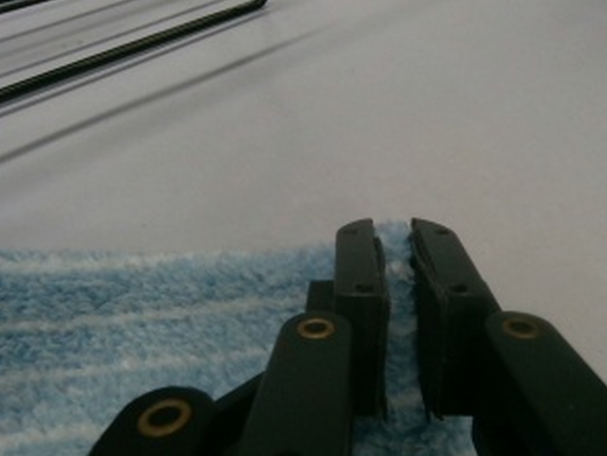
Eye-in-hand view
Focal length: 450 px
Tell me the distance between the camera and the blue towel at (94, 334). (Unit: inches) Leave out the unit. 3.8
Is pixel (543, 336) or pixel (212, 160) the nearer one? pixel (543, 336)
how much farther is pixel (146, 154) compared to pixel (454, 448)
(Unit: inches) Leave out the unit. 3.4
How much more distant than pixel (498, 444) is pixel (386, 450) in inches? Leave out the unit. 0.8
